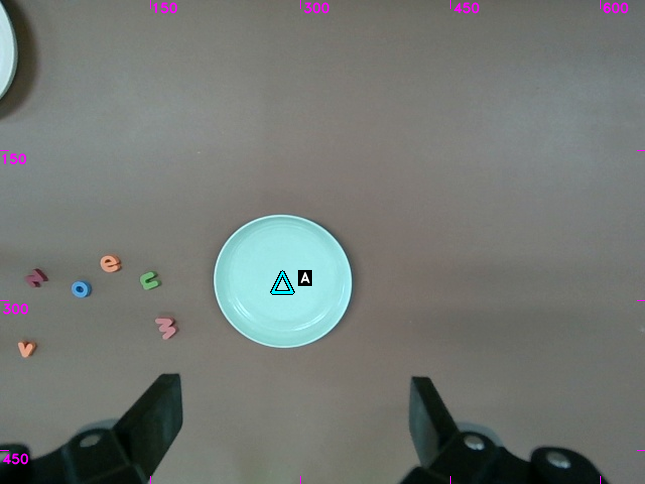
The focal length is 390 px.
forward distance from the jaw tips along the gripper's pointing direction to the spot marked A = 417 millimeters.
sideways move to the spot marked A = Left 48 millimeters.
